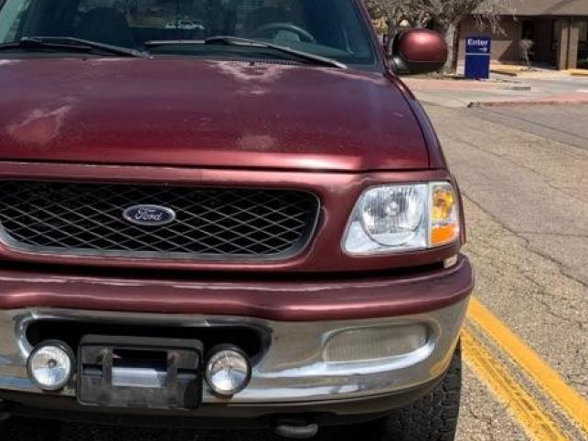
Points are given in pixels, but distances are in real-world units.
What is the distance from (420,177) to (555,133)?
45.5ft

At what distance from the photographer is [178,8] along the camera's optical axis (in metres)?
3.88

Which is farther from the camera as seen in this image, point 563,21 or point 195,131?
point 563,21

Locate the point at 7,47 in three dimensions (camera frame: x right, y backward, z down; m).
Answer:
(-1.15, -3.58, -0.69)

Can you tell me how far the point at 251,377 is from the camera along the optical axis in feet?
8.32

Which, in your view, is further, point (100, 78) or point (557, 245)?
point (557, 245)

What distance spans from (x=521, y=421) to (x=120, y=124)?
216 cm

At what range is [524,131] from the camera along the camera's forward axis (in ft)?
52.6

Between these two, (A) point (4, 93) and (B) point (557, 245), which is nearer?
(A) point (4, 93)

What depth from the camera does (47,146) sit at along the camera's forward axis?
8.34 feet

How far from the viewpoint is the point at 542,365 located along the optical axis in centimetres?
457

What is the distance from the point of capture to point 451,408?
10.4 feet

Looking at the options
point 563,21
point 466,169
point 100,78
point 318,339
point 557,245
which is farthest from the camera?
point 563,21

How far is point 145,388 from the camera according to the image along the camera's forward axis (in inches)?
98.2

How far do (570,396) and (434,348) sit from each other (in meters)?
1.69

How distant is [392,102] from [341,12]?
1.03 meters

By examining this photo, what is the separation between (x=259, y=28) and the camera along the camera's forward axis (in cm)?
387

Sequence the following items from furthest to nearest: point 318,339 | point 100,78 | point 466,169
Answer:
point 466,169 → point 100,78 → point 318,339

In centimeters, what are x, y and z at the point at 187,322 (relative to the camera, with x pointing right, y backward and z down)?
(-28, -248, 27)

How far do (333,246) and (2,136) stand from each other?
99 centimetres

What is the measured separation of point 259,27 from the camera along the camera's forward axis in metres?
3.88

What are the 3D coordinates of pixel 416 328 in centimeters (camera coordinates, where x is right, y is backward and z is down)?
(33, -269, 29)

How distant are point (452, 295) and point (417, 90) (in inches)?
999
